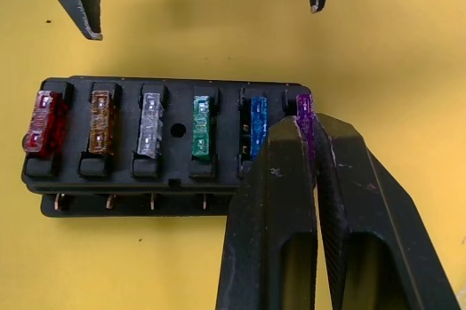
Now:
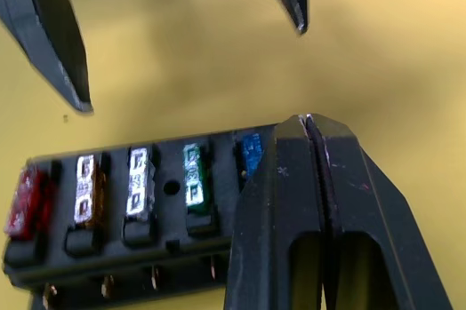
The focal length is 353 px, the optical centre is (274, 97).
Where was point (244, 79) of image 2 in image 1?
[244, 15]
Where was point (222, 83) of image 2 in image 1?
[223, 15]
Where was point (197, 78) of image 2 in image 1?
[199, 2]
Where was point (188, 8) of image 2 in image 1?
out of view
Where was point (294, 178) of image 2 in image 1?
on the gripper
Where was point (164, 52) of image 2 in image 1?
out of view
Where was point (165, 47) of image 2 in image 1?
out of view
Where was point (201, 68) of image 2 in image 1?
out of view
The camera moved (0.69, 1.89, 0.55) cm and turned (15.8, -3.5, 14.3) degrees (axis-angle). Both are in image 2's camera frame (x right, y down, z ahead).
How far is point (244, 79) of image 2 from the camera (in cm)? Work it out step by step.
In image 1: (244, 15)
Lens distortion: small
Corrected for the turn = (244, 15) rotated by (-15.8, 3.5, -14.3) degrees = (259, 120)
Shift in y = 120 - 79 = 41 px
Pixels from centre = 120 - 97 = 23 px
Depth = (focal length * move down - pixels from centre * move ahead) / shift = (353 * 1.89 - 23 * 0.55) / 41 = (667.17 - 12.65) / 41 = 654.52 / 41 = 16.0 cm
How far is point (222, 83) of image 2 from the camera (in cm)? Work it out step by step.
In image 1: (223, 15)
Lens distortion: small
Corrected for the turn = (223, 15) rotated by (-15.8, 3.5, -14.3) degrees = (239, 125)
Shift in y = 125 - 83 = 42 px
Pixels from centre = 125 - 97 = 28 px
Depth = (focal length * move down - pixels from centre * move ahead) / shift = (353 * 1.89 - 28 * 0.55) / 42 = (667.17 - 15.4) / 42 = 651.77 / 42 = 15.5 cm
